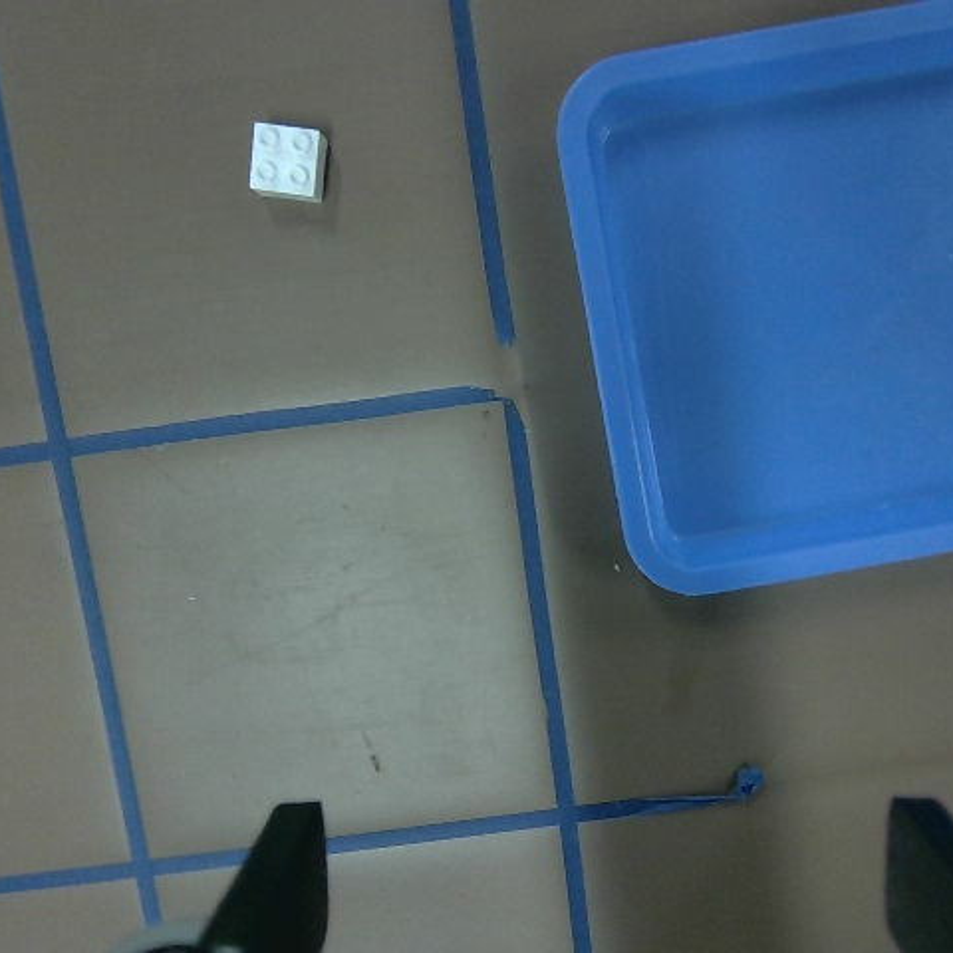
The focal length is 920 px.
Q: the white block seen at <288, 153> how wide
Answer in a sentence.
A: I'd say 3.6 centimetres.
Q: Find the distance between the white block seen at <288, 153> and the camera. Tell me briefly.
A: Looks like 45.1 centimetres.
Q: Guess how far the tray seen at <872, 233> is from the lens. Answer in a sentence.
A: I'd estimate 47.9 centimetres.
